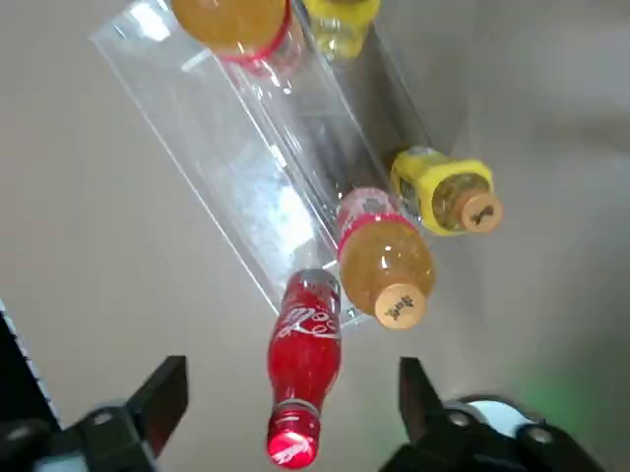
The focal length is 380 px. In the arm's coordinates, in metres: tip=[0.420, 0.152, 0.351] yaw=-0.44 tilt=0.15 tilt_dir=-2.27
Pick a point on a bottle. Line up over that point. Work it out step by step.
Bottle: pixel (386, 265)
Spot straight below the gripper: (325, 206)
Gap right in the image ≈ 0.046 m
Gap up in the image ≈ 0.012 m (measured in the arm's xy plane; from this camera angle, the point appears below the landing spot)
Image right, in the arm's axes = (cos(yaw), sin(yaw)) = (cos(-0.44), sin(-0.44)) = (0.905, -0.426)
Image up, in the arm's axes = (-sin(yaw), cos(yaw)) = (0.426, 0.905)
Move = gap right × image right + gap up × image up = 0.046 × (0.905, -0.426) + 0.012 × (0.426, 0.905) = (0.047, -0.009) m
Target = tip + move = (0.420, 0.152) + (0.047, -0.009) = (0.467, 0.143) m
Length of the move = √(0.047² + (-0.009)²) = 0.048 m
Already lined up (within 0.02 m)? 0.048 ≥ 0.02, so no
